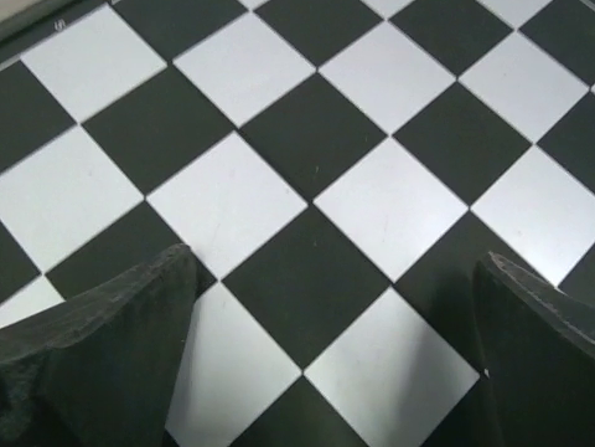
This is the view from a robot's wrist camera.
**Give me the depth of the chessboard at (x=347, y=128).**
0.178 metres

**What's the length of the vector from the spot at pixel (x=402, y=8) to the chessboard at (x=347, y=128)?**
0.059 metres

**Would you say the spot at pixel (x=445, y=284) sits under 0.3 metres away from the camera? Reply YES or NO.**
YES

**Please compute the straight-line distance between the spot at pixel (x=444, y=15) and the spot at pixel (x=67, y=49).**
0.137 metres

